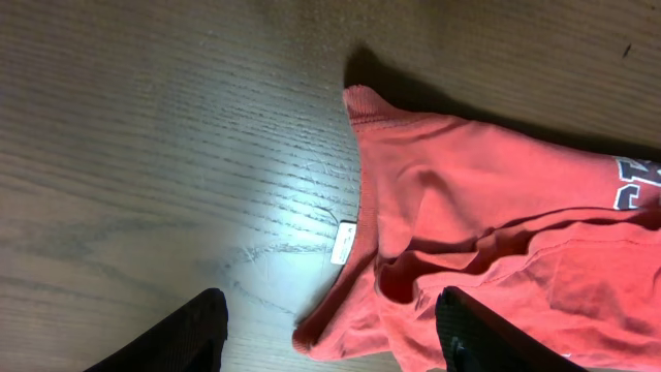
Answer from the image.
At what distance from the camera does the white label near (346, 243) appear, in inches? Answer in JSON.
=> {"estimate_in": 8.1}
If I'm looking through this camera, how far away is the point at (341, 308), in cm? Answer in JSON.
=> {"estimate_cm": 22.2}
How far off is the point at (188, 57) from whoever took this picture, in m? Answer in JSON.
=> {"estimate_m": 0.153}
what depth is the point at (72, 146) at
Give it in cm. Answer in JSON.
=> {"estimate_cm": 17.2}
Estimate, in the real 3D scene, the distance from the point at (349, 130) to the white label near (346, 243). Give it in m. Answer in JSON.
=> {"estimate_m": 0.072}
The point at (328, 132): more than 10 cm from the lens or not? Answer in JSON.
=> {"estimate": true}
